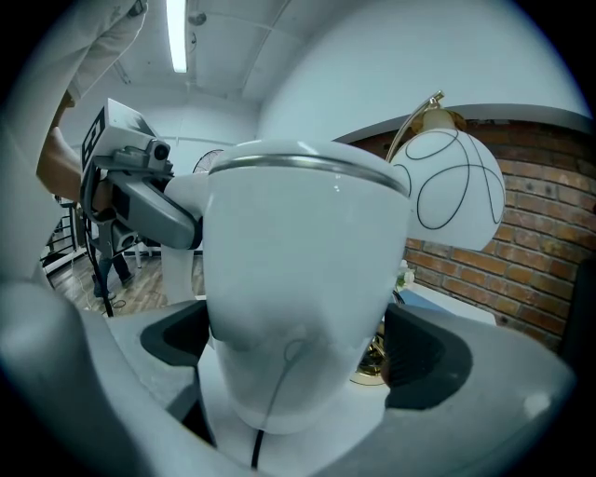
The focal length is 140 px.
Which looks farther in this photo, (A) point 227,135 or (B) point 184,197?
(A) point 227,135

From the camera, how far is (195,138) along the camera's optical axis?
187.5 cm

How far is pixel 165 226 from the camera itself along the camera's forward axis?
7.1 cm

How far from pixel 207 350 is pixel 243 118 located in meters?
3.29

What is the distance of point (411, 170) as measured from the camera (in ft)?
0.29

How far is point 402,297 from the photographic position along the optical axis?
1.185ft

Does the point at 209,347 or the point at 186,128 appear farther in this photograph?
the point at 186,128

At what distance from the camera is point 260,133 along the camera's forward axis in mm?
2120

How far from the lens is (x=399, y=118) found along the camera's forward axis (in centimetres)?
40.4

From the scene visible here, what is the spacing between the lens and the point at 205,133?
194.3 centimetres

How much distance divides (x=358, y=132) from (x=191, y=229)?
2.740 feet

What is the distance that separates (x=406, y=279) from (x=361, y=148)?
72.8 centimetres

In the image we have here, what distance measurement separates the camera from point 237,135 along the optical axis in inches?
87.94

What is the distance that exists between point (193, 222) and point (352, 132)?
83.1 centimetres

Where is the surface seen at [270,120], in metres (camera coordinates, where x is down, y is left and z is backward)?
(-1.650, 0.356, -1.695)

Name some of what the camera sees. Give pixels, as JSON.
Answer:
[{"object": "thin cord", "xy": [269, 410]}]

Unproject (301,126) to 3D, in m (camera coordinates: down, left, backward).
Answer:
(-0.920, -0.050, -1.021)

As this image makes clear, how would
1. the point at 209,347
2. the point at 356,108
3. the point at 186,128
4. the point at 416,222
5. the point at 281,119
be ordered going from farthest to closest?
the point at 186,128 → the point at 281,119 → the point at 356,108 → the point at 209,347 → the point at 416,222
